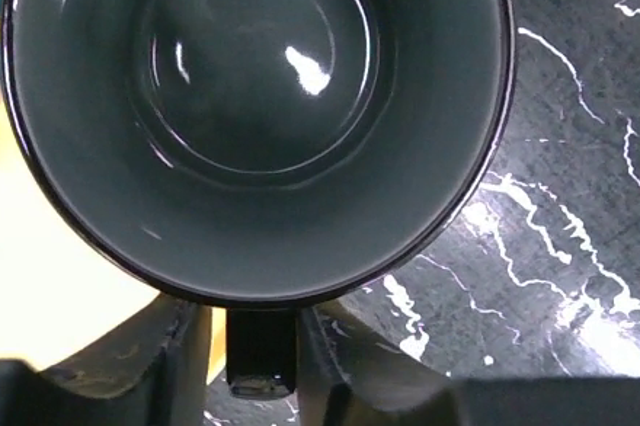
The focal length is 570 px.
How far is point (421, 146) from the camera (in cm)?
11.8
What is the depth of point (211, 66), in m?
0.136
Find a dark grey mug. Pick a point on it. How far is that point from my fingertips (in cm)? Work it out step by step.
Where the fingertips would meet: pixel (255, 275), depth ≈ 14.9 cm
Dark grey mug: pixel (255, 51), depth ≈ 13.5 cm
Ahead = object depth − fingertip depth = 13.5 − 14.9 = -1.4 cm
Right of the fingertips ≈ 0.0 cm
Down from the fingertips ≈ -5.5 cm
Distance = √(ahead² + right² + down²) = √((-1.4)² + 0.0² + (-5.5)²) = 5.7 cm
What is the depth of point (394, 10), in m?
0.125
